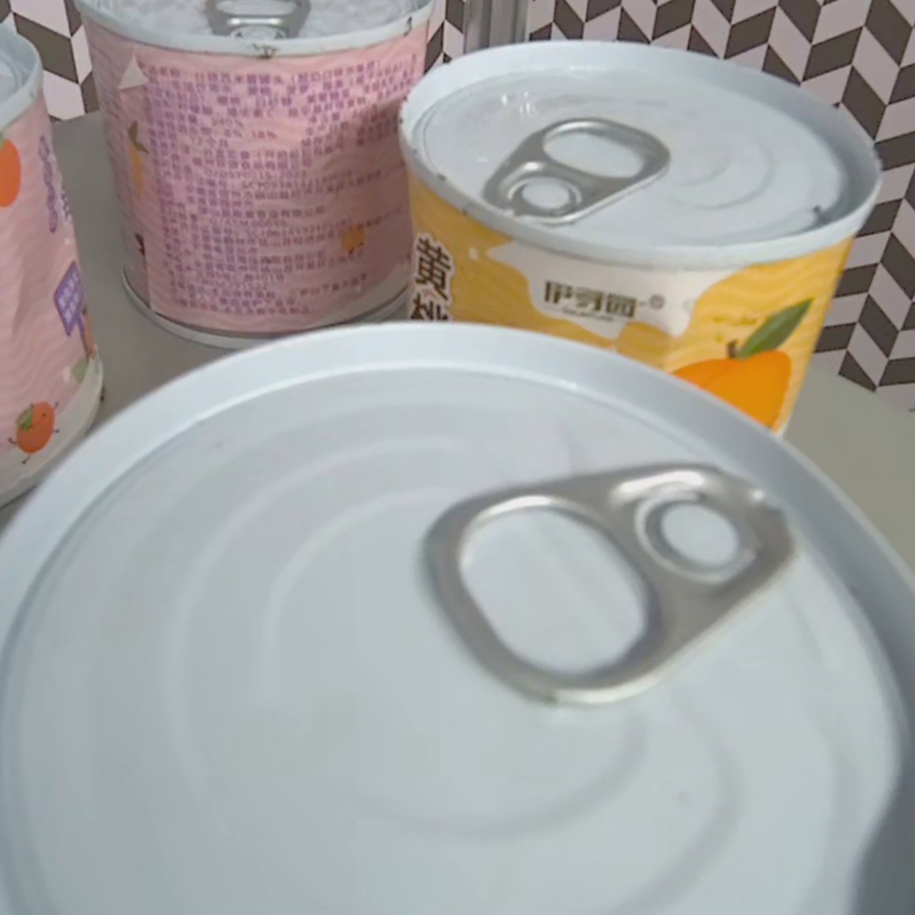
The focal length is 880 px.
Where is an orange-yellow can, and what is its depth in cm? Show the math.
Location: (637, 190)
Opposite edges: (401, 137), (839, 272)
Size in pixels = √((839 − 401)² + (272 − 137)²) = 458 px
Physical size ≈ 6.5 cm
Distance from the camera = focal length × physical size / size in pixels = 880 × 6.5 / 458 = 12.5 cm
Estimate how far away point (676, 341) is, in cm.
12.2
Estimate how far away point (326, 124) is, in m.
0.175
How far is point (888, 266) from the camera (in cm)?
54.7
